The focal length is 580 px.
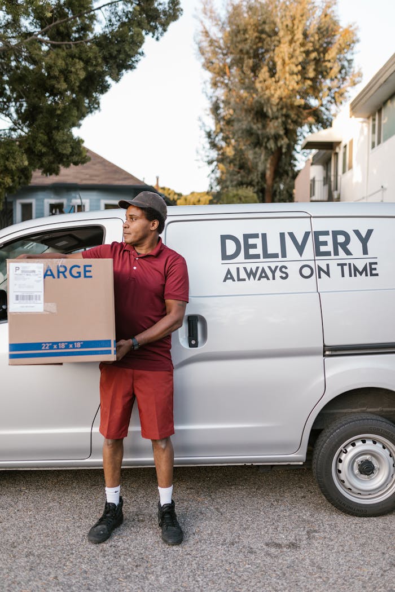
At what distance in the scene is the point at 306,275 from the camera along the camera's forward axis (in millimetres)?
3600

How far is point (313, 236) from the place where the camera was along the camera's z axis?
144 inches

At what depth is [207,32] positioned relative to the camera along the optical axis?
3017 cm

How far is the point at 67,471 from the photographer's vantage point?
445 centimetres

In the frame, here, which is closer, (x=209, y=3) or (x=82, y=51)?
(x=82, y=51)

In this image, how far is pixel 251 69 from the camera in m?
28.9

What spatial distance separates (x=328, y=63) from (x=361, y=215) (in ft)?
90.2

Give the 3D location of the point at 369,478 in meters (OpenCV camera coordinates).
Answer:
(1.09, 1.15, 3.64)

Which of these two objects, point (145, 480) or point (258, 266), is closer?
point (258, 266)

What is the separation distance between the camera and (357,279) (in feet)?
11.9

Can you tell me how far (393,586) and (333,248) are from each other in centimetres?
192

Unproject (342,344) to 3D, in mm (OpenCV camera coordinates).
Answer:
(896, 299, 3568)

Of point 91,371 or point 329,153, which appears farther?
point 329,153

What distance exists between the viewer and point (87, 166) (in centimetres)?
2516

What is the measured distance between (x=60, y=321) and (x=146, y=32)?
11214 millimetres

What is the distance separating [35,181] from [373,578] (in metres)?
23.1

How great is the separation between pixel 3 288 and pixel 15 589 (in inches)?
70.7

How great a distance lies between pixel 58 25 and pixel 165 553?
11.0m

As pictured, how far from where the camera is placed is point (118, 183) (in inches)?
945

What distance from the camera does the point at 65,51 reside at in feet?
37.7

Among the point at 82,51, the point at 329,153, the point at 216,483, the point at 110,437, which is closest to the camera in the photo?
the point at 110,437

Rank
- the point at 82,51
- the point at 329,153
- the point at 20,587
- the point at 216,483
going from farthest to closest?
the point at 329,153 > the point at 82,51 > the point at 216,483 > the point at 20,587

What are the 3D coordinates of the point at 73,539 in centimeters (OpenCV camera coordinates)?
(-72, 142, 337)
